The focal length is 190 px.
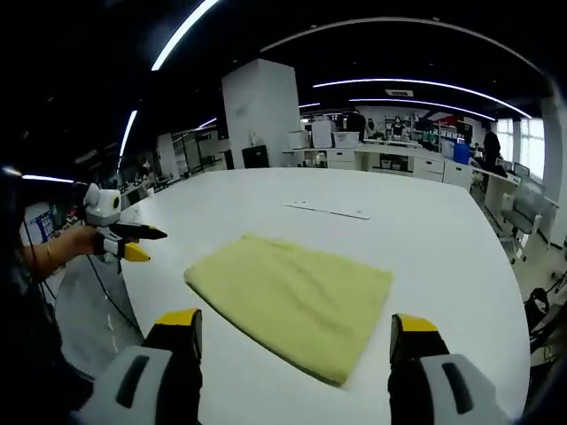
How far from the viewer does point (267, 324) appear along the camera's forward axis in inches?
9.81

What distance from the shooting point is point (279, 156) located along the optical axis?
9.479ft

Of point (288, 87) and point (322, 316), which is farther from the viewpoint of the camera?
point (288, 87)

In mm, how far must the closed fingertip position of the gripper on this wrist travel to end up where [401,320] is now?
67

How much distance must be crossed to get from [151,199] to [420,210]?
173.4 cm

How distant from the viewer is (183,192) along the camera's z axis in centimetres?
115.5

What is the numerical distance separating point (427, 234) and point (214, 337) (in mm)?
517

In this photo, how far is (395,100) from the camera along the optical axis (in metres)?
4.481

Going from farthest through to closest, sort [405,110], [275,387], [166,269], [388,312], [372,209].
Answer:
1. [405,110]
2. [372,209]
3. [166,269]
4. [388,312]
5. [275,387]

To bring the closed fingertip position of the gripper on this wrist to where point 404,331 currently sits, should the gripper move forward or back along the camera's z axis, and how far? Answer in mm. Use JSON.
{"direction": "back", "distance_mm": 55}

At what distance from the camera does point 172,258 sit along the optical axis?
432 mm

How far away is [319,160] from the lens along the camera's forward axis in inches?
117.07

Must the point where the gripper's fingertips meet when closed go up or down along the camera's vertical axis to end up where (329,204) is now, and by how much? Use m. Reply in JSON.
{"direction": "up", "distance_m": 0.133}

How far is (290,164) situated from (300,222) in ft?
8.717

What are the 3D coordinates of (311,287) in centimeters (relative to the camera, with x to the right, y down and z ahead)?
(3.2, 10.1, 30.7)

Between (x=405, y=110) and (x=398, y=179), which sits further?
(x=405, y=110)

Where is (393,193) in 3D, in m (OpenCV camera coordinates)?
(0.407, -0.140, 0.666)

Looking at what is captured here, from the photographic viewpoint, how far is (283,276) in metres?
0.339

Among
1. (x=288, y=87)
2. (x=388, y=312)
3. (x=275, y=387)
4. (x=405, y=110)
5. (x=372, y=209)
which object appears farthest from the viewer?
(x=405, y=110)

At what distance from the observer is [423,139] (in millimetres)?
3951

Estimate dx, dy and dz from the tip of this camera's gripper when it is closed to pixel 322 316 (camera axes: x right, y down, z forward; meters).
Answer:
(0.032, 0.075, 0.125)

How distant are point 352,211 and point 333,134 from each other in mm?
2061

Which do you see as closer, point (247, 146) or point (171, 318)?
point (171, 318)

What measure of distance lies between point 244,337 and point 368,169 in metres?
3.076

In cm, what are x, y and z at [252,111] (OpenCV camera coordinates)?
(-64.0, -189.4, 254.7)

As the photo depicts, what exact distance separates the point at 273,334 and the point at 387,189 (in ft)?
2.356

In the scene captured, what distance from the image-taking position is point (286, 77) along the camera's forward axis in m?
2.594
